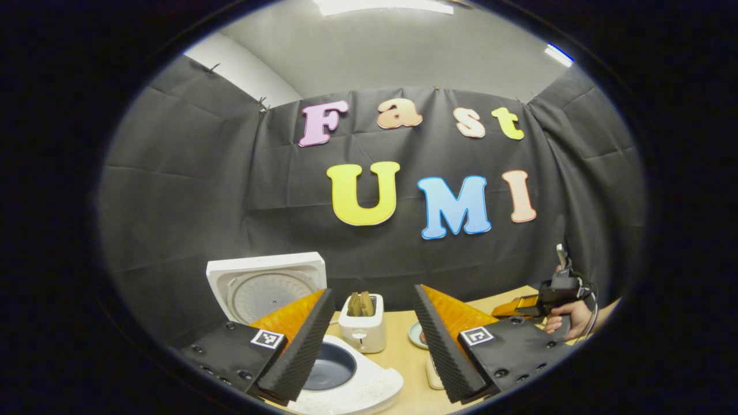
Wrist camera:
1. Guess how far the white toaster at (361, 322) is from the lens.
I'd say 43.6 centimeters.
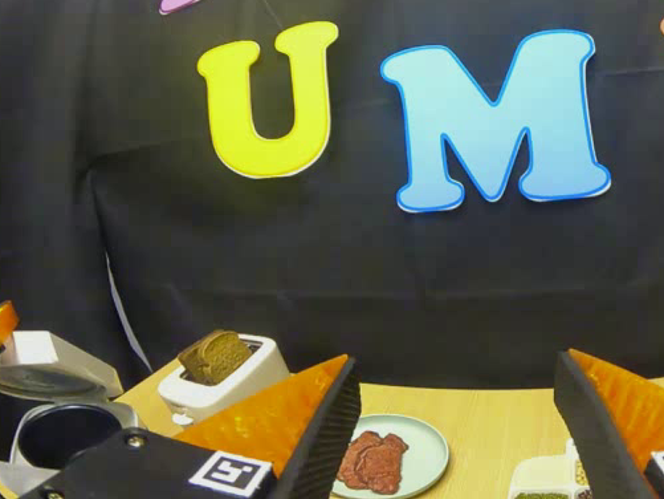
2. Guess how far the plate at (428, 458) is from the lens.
I'd say 55.3 centimeters.
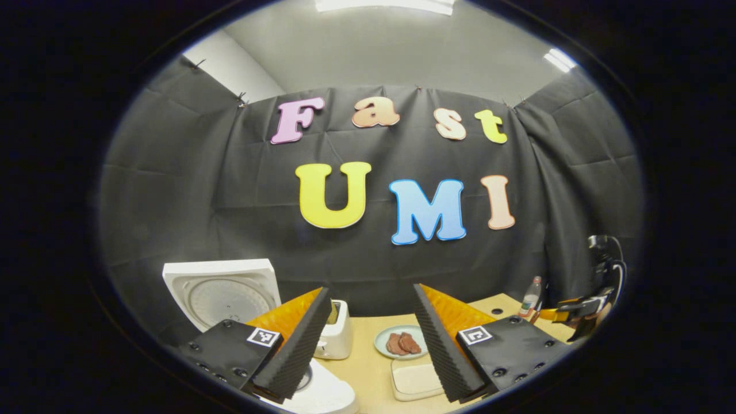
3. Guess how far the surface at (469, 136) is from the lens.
I'd say 81.2 centimeters.
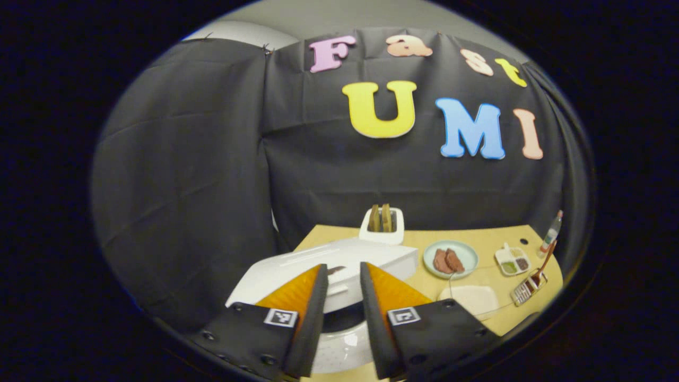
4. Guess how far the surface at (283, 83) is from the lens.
I'd say 75.8 centimeters.
